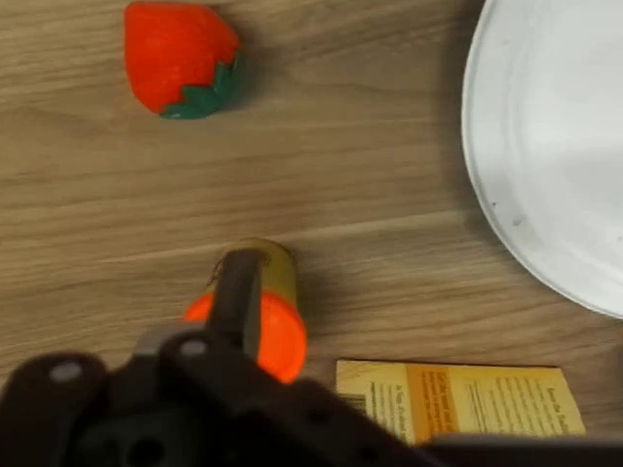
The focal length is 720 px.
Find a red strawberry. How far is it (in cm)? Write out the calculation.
Pixel: (183, 44)
Edges: (182, 3), (182, 118)
Apparent size = 118 - 3 = 115 px
Real size ≈ 4.1 cm
Depth = focal length × real size / apparent size = 720 × 4.1 / 115 = 25.7 cm
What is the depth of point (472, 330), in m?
0.344
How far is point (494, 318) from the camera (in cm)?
34.1
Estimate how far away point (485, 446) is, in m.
0.096
